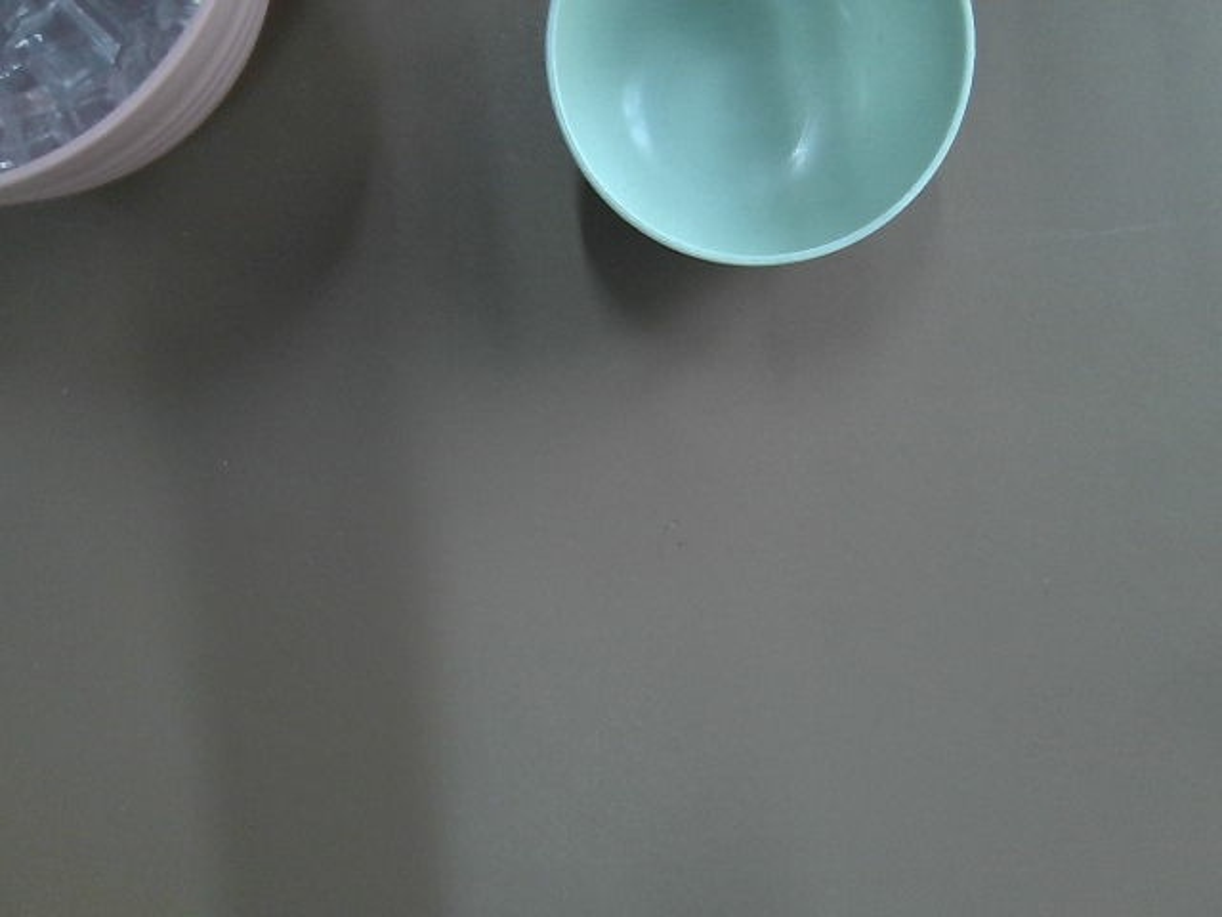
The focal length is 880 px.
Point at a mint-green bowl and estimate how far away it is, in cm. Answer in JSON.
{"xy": [757, 132], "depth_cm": 33.2}
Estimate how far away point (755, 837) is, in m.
0.354
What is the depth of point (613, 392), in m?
0.342
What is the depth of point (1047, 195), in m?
0.341
